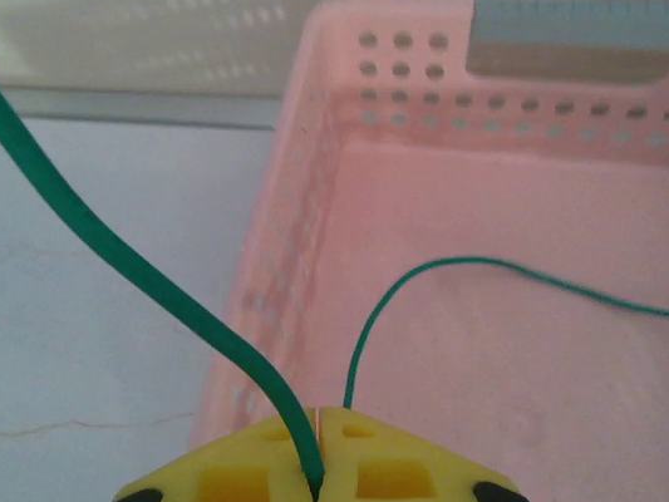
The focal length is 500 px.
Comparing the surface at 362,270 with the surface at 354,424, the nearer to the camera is the surface at 354,424.
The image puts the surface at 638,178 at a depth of 242 millimeters.
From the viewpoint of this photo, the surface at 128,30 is 276 millimeters away.
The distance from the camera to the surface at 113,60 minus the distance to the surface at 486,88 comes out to 78 millimeters.
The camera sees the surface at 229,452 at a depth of 74 millimeters.
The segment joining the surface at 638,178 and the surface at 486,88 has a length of 89 millimeters.
